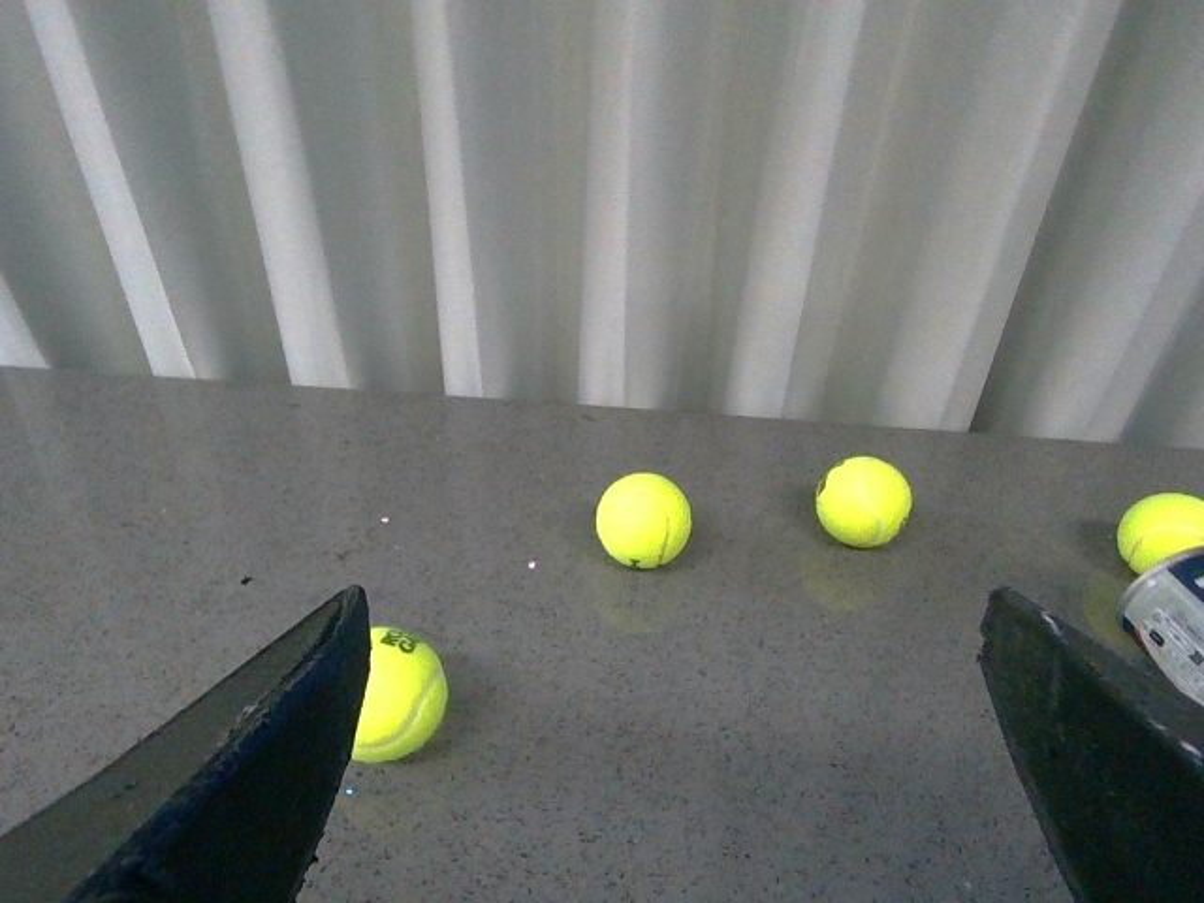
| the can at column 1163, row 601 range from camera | 17.8 in |
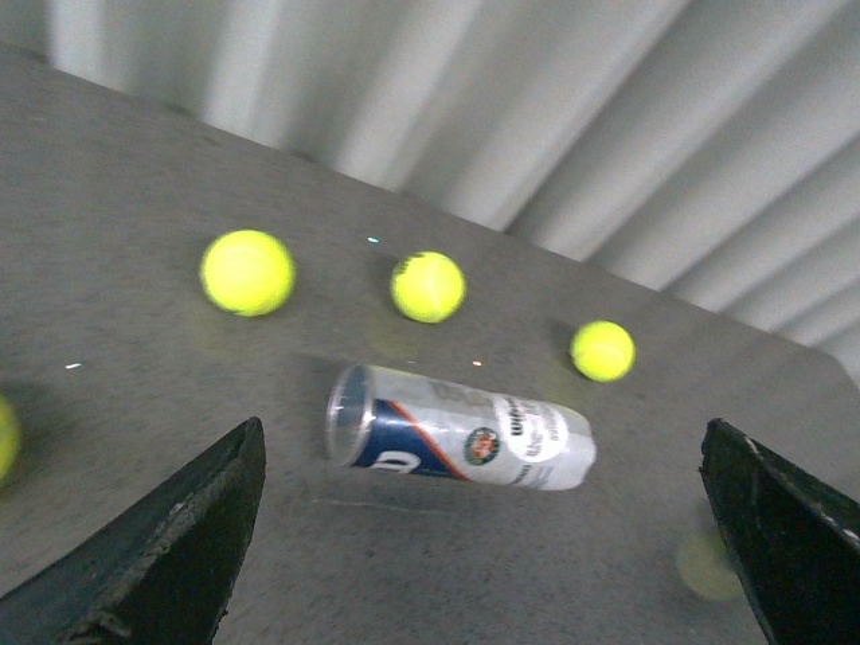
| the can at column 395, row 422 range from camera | 13.8 in |
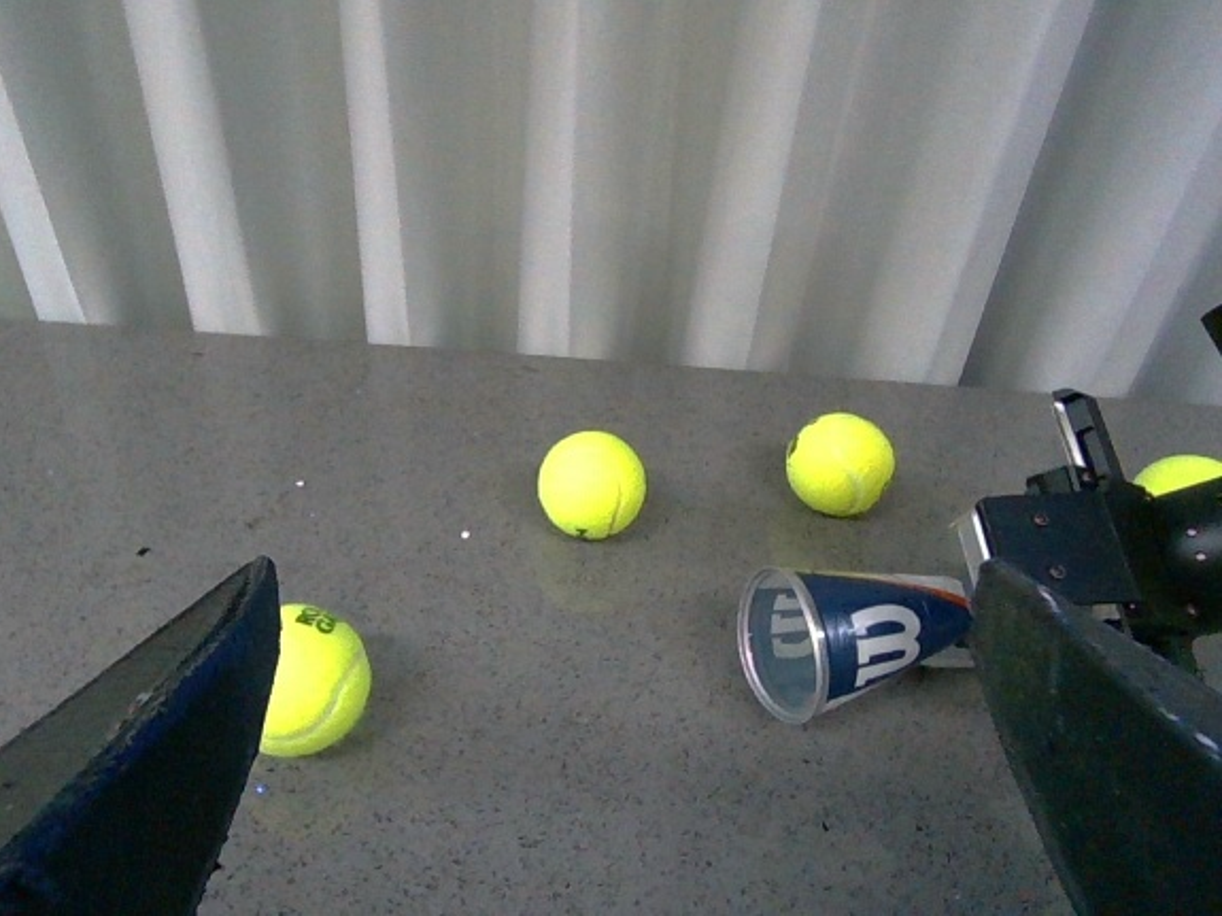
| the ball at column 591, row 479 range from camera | 19.9 in |
